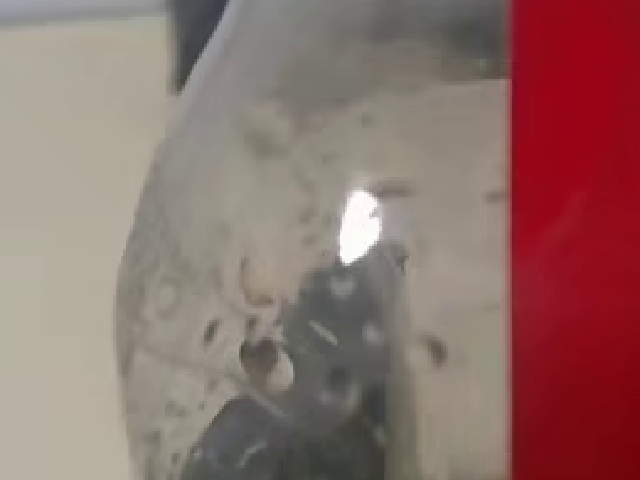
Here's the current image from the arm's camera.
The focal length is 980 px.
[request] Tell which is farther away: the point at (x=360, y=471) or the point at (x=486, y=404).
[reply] The point at (x=486, y=404)
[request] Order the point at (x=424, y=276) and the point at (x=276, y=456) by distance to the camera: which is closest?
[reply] The point at (x=276, y=456)
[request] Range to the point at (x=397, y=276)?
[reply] 14.5 cm
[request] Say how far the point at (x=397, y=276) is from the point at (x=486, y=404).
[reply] 3.9 cm
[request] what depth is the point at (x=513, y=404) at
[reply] 8.0 cm
